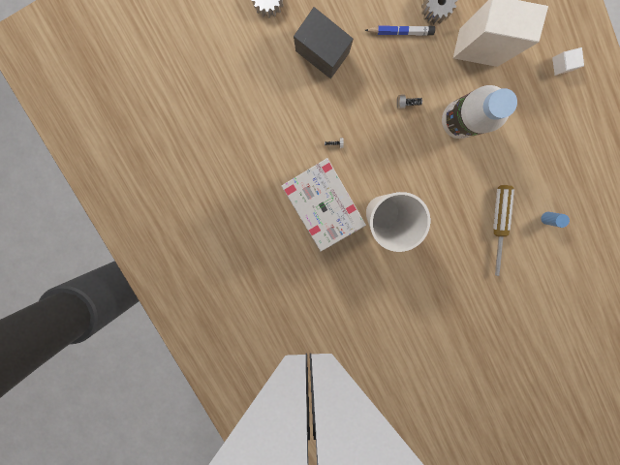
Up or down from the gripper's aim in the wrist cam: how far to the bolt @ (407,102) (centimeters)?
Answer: Up by 16.3 centimeters.
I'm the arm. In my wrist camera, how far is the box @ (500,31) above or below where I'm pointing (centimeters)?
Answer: Up by 22.1 centimeters.
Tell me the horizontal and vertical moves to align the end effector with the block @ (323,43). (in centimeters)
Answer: Right by 2.4 centimeters / up by 22.3 centimeters.
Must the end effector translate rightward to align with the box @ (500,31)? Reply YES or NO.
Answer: YES.
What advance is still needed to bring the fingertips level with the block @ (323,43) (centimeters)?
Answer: 32.8 centimeters.
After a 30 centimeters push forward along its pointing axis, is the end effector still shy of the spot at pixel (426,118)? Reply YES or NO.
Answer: YES.
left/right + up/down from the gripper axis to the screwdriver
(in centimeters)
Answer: Right by 27.2 centimeters / up by 1.0 centimeters.
